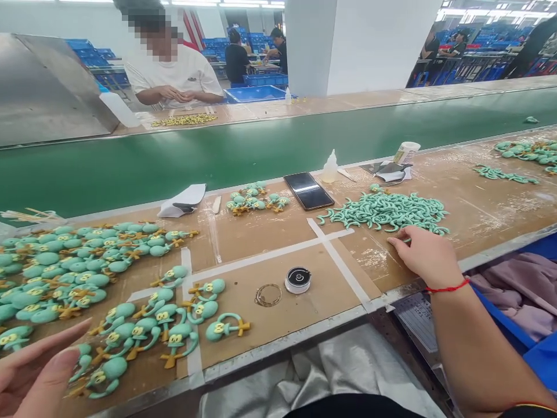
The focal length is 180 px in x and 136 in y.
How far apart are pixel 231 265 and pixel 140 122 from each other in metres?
1.101

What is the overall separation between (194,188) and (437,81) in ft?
20.276

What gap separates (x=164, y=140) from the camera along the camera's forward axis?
1.046m

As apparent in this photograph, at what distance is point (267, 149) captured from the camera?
4.579 feet

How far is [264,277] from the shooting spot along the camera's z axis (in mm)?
308

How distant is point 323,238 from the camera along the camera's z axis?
0.356 meters

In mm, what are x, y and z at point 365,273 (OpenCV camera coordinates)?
(148, 145, 297)

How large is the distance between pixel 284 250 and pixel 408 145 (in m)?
0.511

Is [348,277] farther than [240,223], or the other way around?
[240,223]

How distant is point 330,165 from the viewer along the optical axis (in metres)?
0.446

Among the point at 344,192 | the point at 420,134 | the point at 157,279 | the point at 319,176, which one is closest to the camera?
the point at 157,279

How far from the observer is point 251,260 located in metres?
0.335

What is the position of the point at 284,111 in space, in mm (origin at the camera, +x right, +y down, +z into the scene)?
(36, -732, 1037)

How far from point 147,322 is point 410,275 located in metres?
0.403

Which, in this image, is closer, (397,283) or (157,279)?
(397,283)

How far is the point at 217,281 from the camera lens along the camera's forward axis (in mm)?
295

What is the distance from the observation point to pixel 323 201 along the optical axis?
0.426 m

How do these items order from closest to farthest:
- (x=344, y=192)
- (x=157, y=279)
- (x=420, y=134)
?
(x=157, y=279), (x=344, y=192), (x=420, y=134)

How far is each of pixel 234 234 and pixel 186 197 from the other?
0.662 feet

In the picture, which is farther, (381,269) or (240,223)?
(240,223)

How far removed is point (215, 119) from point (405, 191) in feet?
3.189

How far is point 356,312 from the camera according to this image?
0.858 ft

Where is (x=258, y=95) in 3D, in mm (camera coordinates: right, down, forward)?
(-164, -1305, 1625)
